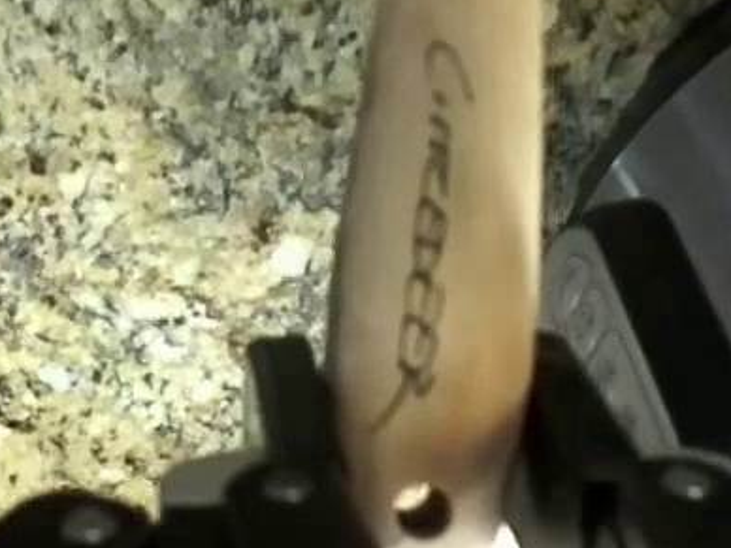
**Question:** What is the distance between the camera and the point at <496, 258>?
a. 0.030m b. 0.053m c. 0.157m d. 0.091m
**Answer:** c

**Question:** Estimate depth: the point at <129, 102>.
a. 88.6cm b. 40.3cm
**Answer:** b

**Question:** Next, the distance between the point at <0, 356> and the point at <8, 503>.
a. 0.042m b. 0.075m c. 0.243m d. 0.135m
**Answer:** b

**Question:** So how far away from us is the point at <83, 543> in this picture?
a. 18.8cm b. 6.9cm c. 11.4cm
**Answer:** c

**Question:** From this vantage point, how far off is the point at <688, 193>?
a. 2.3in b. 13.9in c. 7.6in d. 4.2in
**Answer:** b

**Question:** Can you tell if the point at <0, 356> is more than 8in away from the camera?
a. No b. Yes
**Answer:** b

